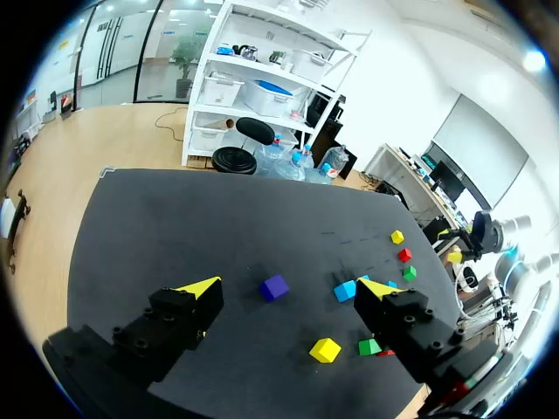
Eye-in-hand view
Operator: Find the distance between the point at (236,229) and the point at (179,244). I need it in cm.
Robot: 11.1 cm
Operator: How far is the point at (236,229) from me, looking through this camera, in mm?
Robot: 332 mm
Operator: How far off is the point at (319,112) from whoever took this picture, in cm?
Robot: 166.5 cm
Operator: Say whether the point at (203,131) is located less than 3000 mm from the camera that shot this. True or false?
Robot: true
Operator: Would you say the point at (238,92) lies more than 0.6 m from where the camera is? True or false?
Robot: true
